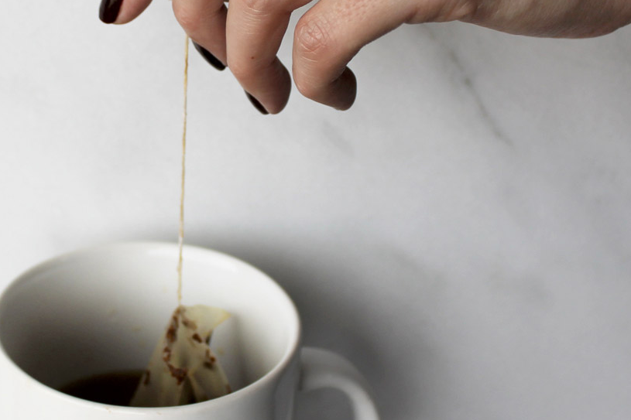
Prompt: Along the viewing direction, how far away is the tea bag at pixel 183,361 (centimetres)? Roughly is fine. Tell me briefly.
Response: Roughly 37 centimetres.

Prompt: Along the viewing direction, how far away is the tea bag string at pixel 183,183 (centimetres)? Roughly is fine. Tell me briefly.
Response: Roughly 37 centimetres.

Prompt: Along the viewing direction, how far away is point 605,121 (centimetres)? Roughly is fine. Tell me briefly.
Response: Roughly 38 centimetres.

Prompt: Along the viewing direction, how far away is point 45,359 (centimetres)? Roughly is fine. Tell me briefly.
Response: Roughly 37 centimetres.

